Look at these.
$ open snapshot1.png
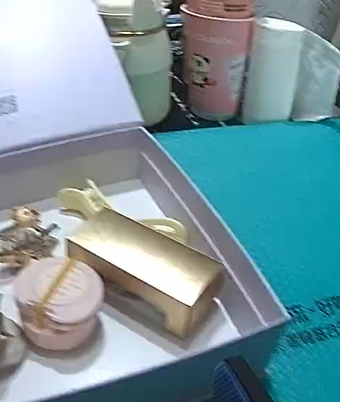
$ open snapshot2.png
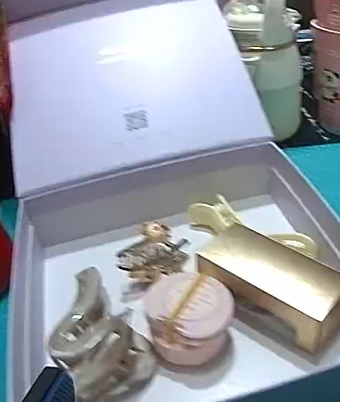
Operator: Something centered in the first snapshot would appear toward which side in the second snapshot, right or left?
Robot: right
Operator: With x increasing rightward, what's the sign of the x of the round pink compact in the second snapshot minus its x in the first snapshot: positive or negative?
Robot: positive
